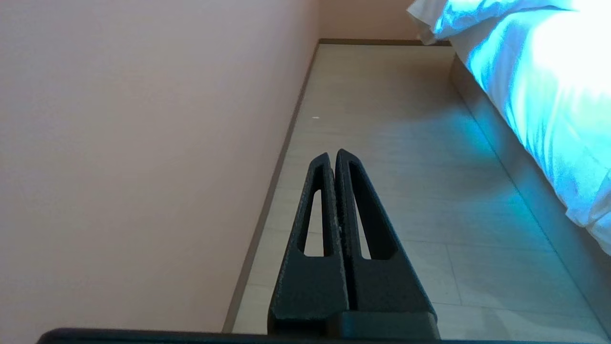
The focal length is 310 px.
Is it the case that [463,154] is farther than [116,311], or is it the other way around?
[463,154]

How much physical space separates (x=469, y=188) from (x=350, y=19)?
1.78 m

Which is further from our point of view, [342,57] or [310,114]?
[342,57]

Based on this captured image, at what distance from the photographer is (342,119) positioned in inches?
59.55

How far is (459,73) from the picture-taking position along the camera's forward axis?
1692mm

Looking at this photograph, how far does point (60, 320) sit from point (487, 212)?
3.594 feet

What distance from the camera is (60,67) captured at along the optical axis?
26.9 centimetres

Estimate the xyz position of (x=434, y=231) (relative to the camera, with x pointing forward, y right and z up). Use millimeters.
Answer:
(961, 394, -170)

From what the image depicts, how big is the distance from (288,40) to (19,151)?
1.14 metres

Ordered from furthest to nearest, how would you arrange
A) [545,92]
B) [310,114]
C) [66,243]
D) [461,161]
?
1. [310,114]
2. [461,161]
3. [545,92]
4. [66,243]

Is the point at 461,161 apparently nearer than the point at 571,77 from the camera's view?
No

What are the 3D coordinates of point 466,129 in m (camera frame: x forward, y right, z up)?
(1.416, 0.727, 0.212)

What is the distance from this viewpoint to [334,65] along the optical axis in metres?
2.06

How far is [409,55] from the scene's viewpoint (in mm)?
2190

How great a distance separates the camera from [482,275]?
0.84 meters

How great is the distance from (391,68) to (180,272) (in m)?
1.89

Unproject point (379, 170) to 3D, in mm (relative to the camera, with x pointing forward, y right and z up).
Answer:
(1196, 278, 21)

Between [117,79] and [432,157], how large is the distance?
116.4cm

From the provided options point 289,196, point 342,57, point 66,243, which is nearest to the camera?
point 66,243

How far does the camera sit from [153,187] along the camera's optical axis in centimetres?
41.3

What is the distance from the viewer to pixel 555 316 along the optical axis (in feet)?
2.44

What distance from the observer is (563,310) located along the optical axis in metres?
0.76

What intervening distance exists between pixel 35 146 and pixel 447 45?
2529 mm
